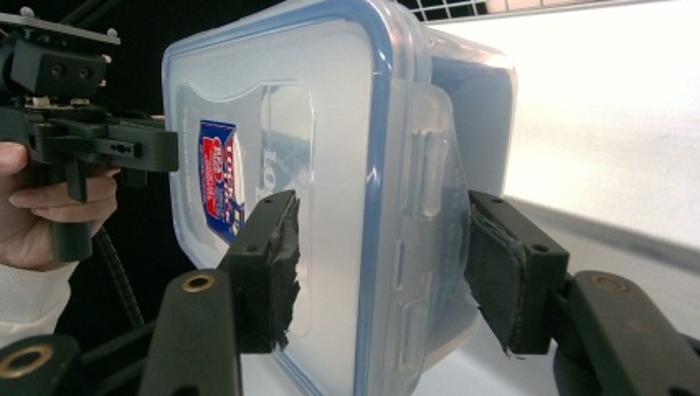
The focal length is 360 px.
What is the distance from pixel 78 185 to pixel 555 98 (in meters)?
0.432

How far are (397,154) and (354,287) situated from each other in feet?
0.113

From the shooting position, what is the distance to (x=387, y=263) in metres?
0.081

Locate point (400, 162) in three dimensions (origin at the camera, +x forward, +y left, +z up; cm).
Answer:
(7.8, -1.1, 0.8)

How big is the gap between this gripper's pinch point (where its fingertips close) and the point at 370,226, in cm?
3.2

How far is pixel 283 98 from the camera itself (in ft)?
0.368

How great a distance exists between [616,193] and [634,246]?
0.058 metres

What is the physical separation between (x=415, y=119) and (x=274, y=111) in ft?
0.199

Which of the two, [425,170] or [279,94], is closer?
[425,170]

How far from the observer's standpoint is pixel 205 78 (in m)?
0.184

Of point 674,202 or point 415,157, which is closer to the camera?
point 415,157

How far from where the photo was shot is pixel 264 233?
76mm

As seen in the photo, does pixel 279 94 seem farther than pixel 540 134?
No

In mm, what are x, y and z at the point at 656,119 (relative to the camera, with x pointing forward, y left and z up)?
(314, -272, 70)

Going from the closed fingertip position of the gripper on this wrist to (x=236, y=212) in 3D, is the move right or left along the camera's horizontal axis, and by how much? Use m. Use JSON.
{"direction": "left", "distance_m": 0.065}

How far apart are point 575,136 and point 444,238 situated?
13.71 inches

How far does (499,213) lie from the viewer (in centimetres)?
8.8

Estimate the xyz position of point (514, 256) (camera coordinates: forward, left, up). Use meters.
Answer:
(0.076, -0.035, -0.012)

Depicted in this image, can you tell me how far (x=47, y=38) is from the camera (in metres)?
0.235

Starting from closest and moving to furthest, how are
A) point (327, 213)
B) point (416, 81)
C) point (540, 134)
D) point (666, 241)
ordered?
point (416, 81), point (327, 213), point (666, 241), point (540, 134)

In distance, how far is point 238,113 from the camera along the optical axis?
6.37 inches

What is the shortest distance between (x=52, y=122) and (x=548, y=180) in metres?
0.415

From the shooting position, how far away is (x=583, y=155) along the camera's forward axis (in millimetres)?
354

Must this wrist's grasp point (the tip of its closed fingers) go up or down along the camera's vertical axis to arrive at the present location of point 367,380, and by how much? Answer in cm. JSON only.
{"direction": "down", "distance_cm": 3.6}

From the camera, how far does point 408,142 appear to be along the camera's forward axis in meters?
0.078

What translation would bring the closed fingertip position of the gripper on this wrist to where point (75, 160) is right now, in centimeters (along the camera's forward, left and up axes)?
(9.5, 16.8, 3.0)

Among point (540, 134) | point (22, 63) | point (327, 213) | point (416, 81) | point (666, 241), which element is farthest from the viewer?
point (540, 134)
